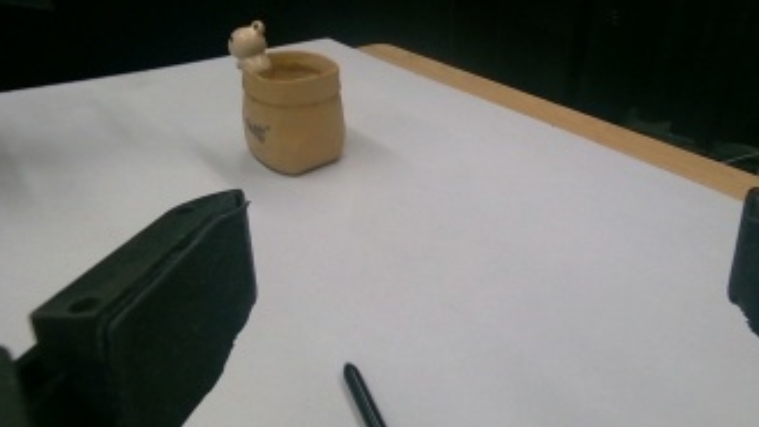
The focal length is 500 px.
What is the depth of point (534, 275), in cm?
30.2
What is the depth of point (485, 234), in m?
0.34
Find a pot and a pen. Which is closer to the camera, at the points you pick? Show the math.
Pot: at (294, 111), depth ≈ 36.8 cm
Pen: at (367, 411), depth ≈ 21.2 cm
Depths: 21.2 < 36.8
Closer to the camera: pen
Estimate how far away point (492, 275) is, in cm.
30.0
